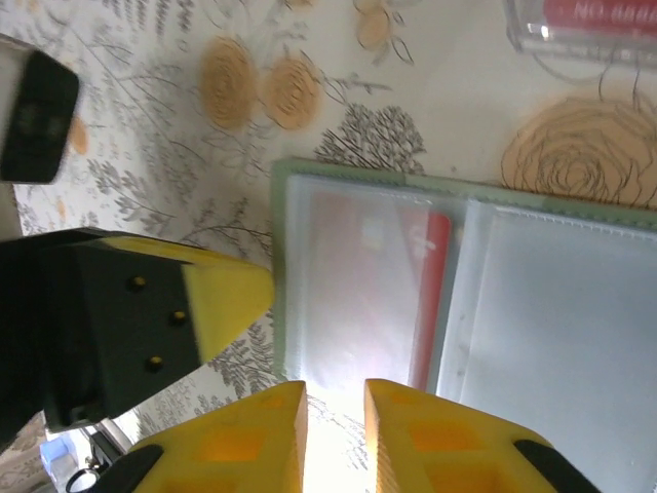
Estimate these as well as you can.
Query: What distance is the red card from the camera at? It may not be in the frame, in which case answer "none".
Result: 12.9cm.
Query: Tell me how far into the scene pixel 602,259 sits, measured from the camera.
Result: Pixel 602,259 sits about 9.9cm away.
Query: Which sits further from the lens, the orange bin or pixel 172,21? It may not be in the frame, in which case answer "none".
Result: none
